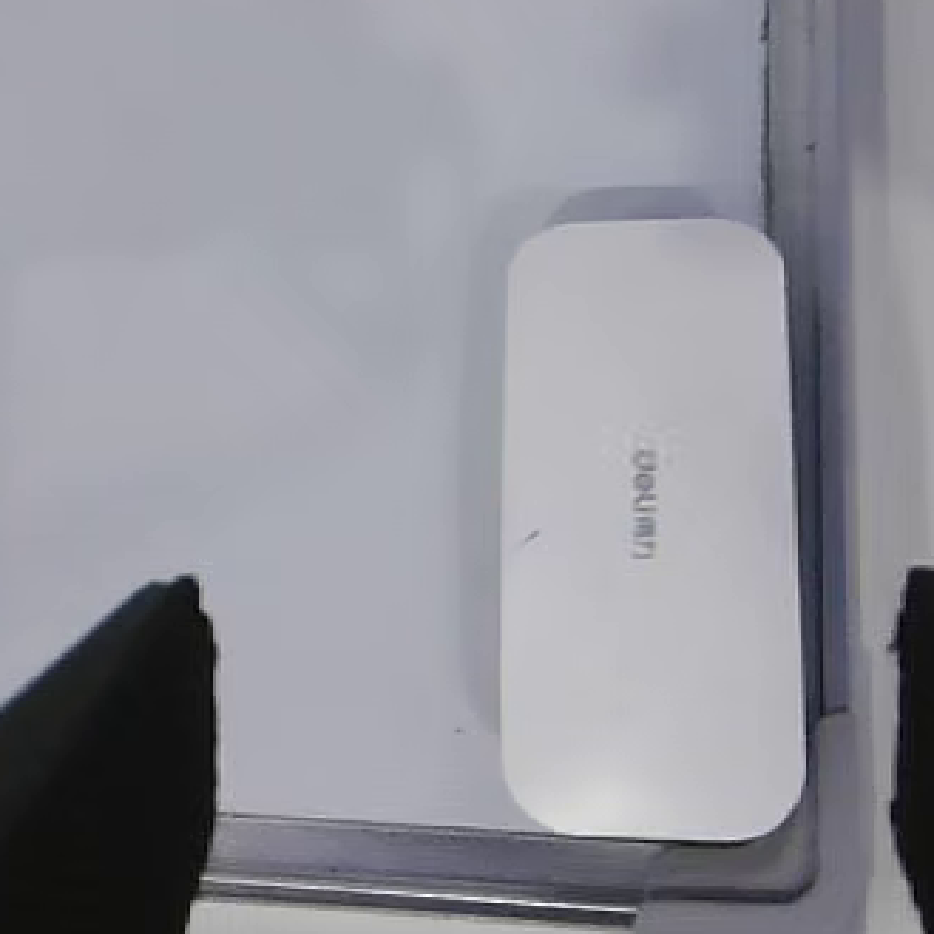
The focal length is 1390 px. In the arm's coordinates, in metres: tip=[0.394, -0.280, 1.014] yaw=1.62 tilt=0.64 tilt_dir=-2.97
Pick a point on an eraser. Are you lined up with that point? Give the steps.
Eraser: pixel (654, 518)
Going straight down, the gripper lands at: (604, 667)
Offset right in the picture ≈ 0.010 m
Offset up in the picture ≈ 0.030 m
Picture right, in the arm's axes = (cos(yaw), sin(yaw)) = (cos(1.62), sin(1.62)) = (-0.049, 0.999)
Picture up, in the arm's axes = (-sin(yaw), cos(yaw)) = (-0.999, -0.049)
Move = offset right × picture right + offset up × picture up = 0.010 × (-0.049, 0.999) + 0.030 × (-0.999, -0.049) = (-0.030, 0.009) m
Target = tip + move = (0.394, -0.280) + (-0.030, 0.009) = (0.364, -0.271) m
Distance to move = √((-0.030)² + 0.009²) = 0.031 m
Lined up (within 0.02 m)? 0.031 ≥ 0.02, so no
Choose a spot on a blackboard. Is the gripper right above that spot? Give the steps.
Blackboard: pixel (211, 80)
Going straight down, the gripper lands at: (604, 667)
Offset right in the picture ≈ -0.102 m
Offset up in the picture ≈ 0.151 m
Picture right, in the arm's axes = (cos(yaw), sin(yaw)) = (cos(1.62), sin(1.62)) = (-0.049, 0.999)
Picture up, in the arm's axes = (-sin(yaw), cos(yaw)) = (-0.999, -0.049)
Move = offset right × picture right + offset up × picture up = -0.102 × (-0.049, 0.999) + 0.151 × (-0.999, -0.049) = (-0.146, -0.109) m
Target = tip + move = (0.394, -0.280) + (-0.146, -0.109) = (0.248, -0.389) m
Distance to move = √((-0.146)² + (-0.109)²) = 0.182 m
Lined up (within 0.02 m)? 0.182 ≥ 0.02, so no
